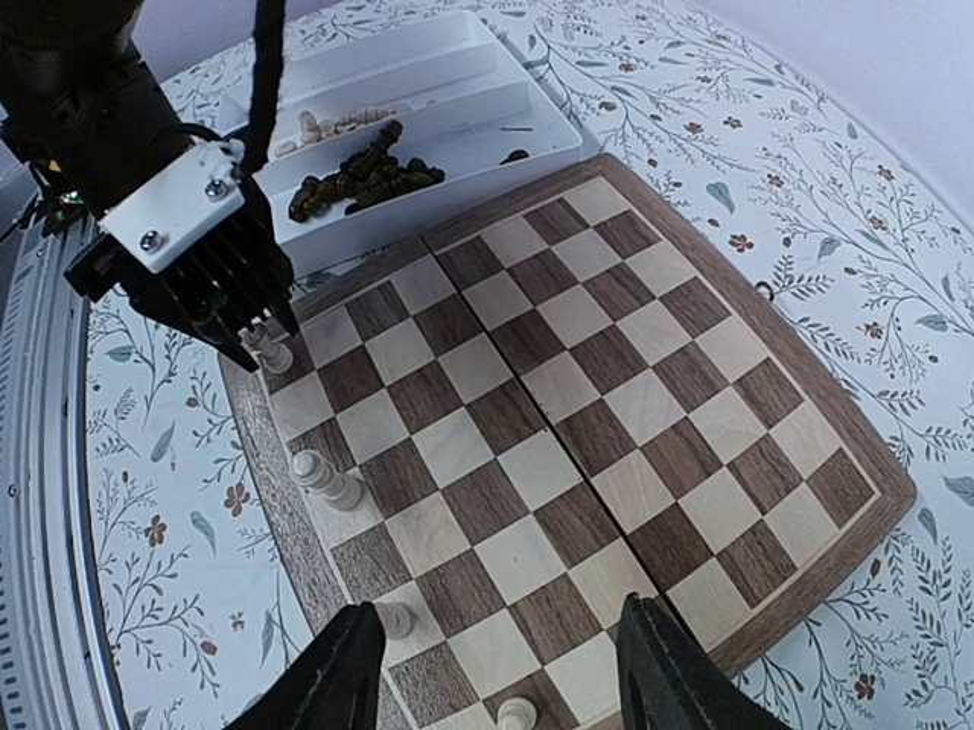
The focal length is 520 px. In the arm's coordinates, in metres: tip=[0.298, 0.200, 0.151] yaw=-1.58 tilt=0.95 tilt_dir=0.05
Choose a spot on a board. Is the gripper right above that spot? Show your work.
Board: pixel (580, 422)
Going straight down, the gripper lands at: (520, 624)
Offset right in the picture ≈ 0.031 m
Offset up in the picture ≈ 0.090 m
Picture right, in the arm's axes = (cos(yaw), sin(yaw)) = (cos(-1.58), sin(-1.58)) = (-0.009, -1.000)
Picture up, in the arm's axes = (-sin(yaw), cos(yaw)) = (1.000, -0.009)
Move = offset right · picture right + offset up · picture up = 0.031 · (-0.009, -1.000) + 0.090 · (1.000, -0.009) = (0.090, -0.032) m
Goal = tip + move = (0.298, 0.200) + (0.090, -0.032) = (0.388, 0.168) m
Distance to move = √(0.090² + (-0.032)²) = 0.096 m
Lined up (within 0.02 m)? 0.096 ≥ 0.02, so no
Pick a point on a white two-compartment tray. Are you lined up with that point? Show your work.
White two-compartment tray: pixel (472, 98)
Going straight down, the gripper lands at: (520, 624)
Offset right in the picture ≈ -0.021 m
Offset up in the picture ≈ 0.357 m
Picture right, in the arm's axes = (cos(yaw), sin(yaw)) = (cos(-1.58), sin(-1.58)) = (-0.009, -1.000)
Picture up, in the arm's axes = (-sin(yaw), cos(yaw)) = (1.000, -0.009)
Move = offset right · picture right + offset up · picture up = -0.021 · (-0.009, -1.000) + 0.357 · (1.000, -0.009) = (0.357, 0.018) m
Goal = tip + move = (0.298, 0.200) + (0.357, 0.018) = (0.655, 0.218) m
Distance to move = √(0.357² + 0.018²) = 0.357 m
Lined up (within 0.02 m)? 0.357 ≥ 0.02, so no
